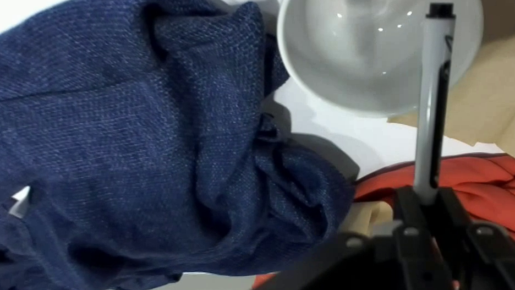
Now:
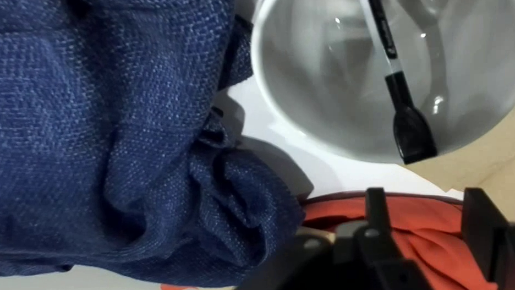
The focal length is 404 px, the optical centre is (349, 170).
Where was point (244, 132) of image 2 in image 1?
[293, 130]
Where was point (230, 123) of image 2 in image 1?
[281, 123]
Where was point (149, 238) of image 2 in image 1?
[236, 229]
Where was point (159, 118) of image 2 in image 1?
[227, 124]
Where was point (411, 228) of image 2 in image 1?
[450, 185]
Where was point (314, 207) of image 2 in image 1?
[364, 184]
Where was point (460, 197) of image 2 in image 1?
[488, 151]
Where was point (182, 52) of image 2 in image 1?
[234, 66]
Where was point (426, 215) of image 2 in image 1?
[461, 171]
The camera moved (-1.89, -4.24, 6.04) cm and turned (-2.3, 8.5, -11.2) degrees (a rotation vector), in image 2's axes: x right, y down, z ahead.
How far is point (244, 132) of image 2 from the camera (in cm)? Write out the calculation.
In image 1: (293, 130)
Lens distortion: small
Corrected for the turn = (293, 130) rotated by (2.3, -8.5, 11.2) degrees = (241, 96)
Shift in y = 96 - 132 = -36 px
Pixels from centre = 96 - 170 = -74 px
Depth = (focal length * move down - pixels from centre * move ahead) / shift = (404 * (-4.24) - (-74) * 6.04) / (-36) = (-1712.96 - (-446.96)) / (-36) = -1266 / (-36) = 35.2 cm
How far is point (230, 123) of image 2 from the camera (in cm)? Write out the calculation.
In image 1: (281, 123)
Lens distortion: small
Corrected for the turn = (281, 123) rotated by (2.3, -8.5, 11.2) degrees = (230, 86)
Shift in y = 86 - 123 = -37 px
Pixels from centre = 86 - 170 = -84 px
Depth = (focal length * move down - pixels from centre * move ahead) / shift = (404 * (-4.24) - (-84) * 6.04) / (-37) = (-1712.96 - (-507.36)) / (-37) = -1205.6 / (-37) = 32.6 cm
